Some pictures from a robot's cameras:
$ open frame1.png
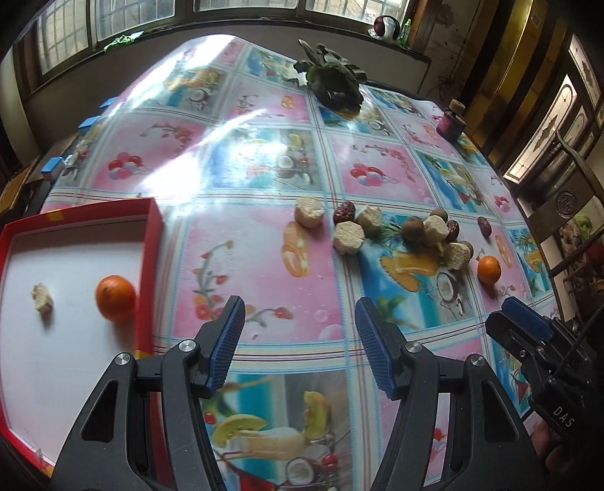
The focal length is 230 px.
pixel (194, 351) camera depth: 0.072 m
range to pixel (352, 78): 0.340 m
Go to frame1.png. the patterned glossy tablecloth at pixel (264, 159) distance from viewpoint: 0.255 m
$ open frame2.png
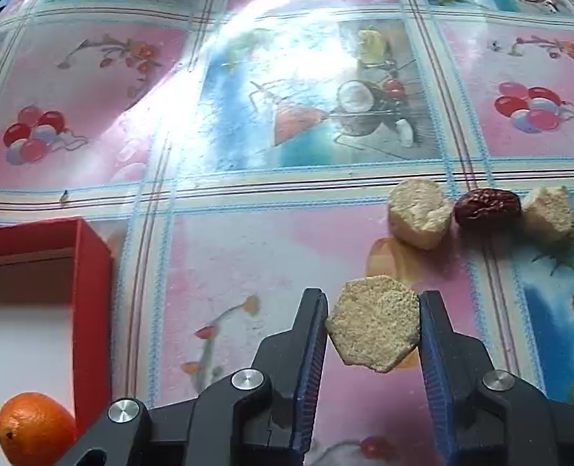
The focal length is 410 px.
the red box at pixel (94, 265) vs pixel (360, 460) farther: the red box at pixel (94, 265)
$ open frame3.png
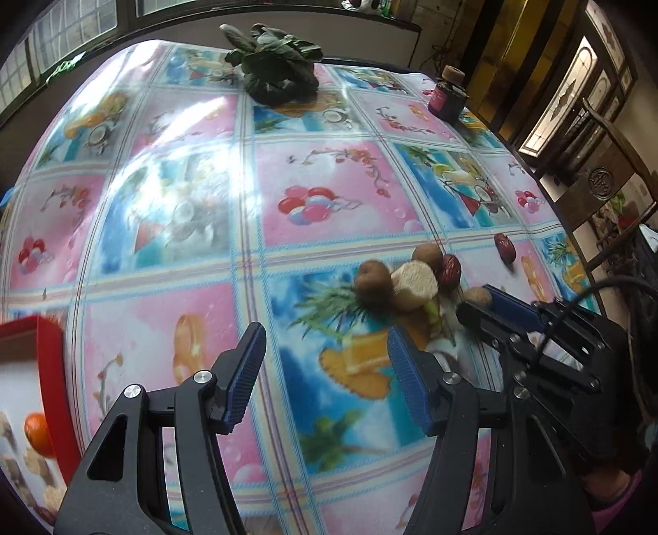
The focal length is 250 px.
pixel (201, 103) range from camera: 0.257 m
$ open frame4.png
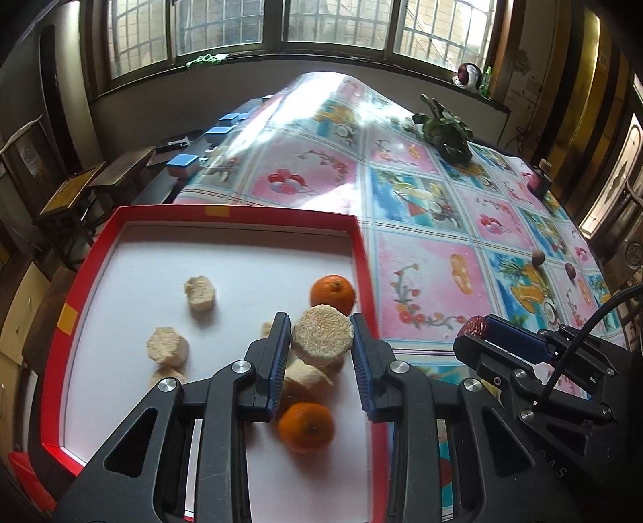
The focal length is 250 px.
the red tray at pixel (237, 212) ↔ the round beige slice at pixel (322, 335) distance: 0.165 m
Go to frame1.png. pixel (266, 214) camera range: 0.214 m
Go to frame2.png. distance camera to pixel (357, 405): 0.140 m
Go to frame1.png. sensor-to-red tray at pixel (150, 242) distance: 0.157 m
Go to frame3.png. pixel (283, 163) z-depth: 0.216 m
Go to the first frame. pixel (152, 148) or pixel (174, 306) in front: pixel (174, 306)
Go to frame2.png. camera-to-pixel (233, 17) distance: 0.266 m
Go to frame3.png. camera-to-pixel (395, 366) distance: 0.103 m
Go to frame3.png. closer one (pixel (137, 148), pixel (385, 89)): pixel (137, 148)
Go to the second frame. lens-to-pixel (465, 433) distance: 0.067 m
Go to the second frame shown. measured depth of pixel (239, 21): 0.262 m
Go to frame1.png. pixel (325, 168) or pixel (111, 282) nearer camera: pixel (111, 282)
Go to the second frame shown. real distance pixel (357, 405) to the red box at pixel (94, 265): 0.118 m
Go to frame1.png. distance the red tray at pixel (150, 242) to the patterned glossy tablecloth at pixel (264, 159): 0.159 m
